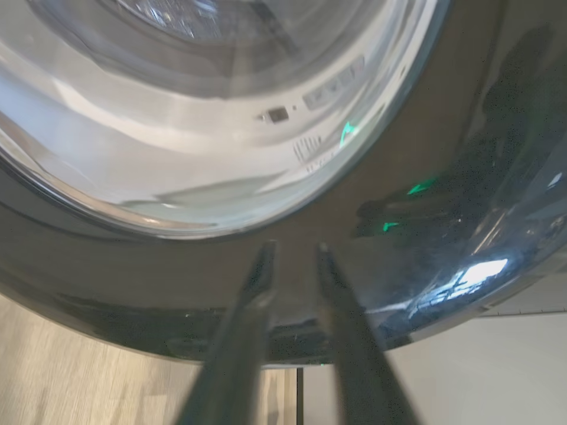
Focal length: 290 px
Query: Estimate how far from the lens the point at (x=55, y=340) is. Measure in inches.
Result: 20.3
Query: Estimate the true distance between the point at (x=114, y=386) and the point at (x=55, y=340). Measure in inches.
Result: 7.0
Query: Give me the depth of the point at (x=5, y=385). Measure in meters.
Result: 0.435
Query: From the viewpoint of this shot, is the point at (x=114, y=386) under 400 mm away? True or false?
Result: false
